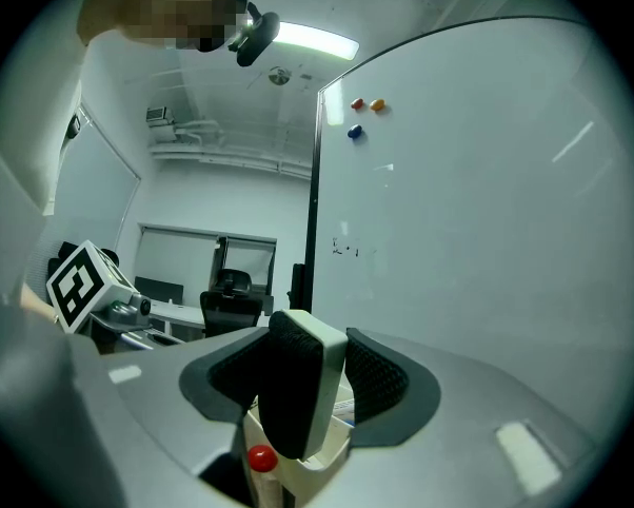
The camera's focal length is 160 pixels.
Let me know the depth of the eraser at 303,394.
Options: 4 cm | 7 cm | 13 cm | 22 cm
7 cm
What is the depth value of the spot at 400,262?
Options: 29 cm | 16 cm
16 cm
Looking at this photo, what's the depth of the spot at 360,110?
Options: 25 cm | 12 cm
25 cm
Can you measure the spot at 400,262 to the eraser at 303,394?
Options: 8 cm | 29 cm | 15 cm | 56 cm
15 cm
